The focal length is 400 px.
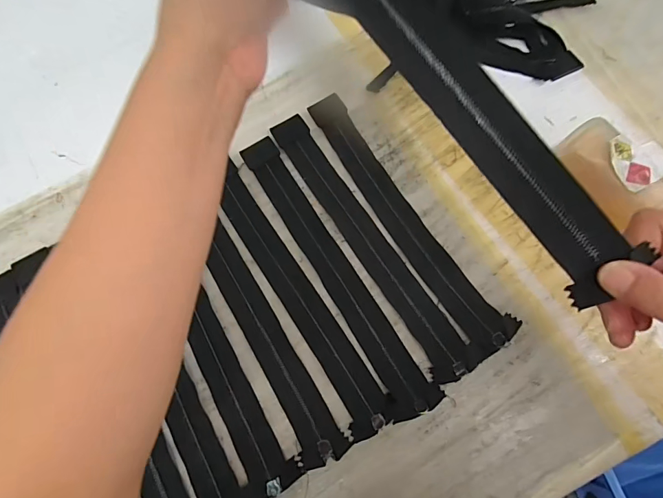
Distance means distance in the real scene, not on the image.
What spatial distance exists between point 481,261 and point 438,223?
0.051m

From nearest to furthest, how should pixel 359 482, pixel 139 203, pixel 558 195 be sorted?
pixel 139 203, pixel 558 195, pixel 359 482

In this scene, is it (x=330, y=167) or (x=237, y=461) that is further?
(x=330, y=167)

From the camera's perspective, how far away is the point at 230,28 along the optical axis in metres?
0.184

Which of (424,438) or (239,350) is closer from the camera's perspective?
(424,438)

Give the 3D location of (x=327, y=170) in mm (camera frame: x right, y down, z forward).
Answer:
(-4, -79, 400)

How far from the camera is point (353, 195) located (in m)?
0.388

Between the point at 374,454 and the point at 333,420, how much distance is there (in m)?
0.039

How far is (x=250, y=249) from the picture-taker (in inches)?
14.80

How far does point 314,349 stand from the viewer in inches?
13.30

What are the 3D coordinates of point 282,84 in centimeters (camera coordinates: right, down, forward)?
(-5.5, -18.3, 44.4)

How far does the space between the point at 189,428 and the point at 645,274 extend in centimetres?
32.3

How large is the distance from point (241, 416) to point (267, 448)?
0.033m

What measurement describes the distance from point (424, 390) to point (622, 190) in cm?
21.8

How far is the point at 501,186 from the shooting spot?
0.212 m

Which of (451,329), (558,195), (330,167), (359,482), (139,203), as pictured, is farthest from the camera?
(330,167)

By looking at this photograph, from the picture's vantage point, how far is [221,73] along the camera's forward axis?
188mm

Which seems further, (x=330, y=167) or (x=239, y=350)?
(x=330, y=167)

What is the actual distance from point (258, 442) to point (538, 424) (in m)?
0.214

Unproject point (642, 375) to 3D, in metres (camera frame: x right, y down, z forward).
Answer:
(0.238, 0.097, 0.307)

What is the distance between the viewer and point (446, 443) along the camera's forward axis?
0.992 ft

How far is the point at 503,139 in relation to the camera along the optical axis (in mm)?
207

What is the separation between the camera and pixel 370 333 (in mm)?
339
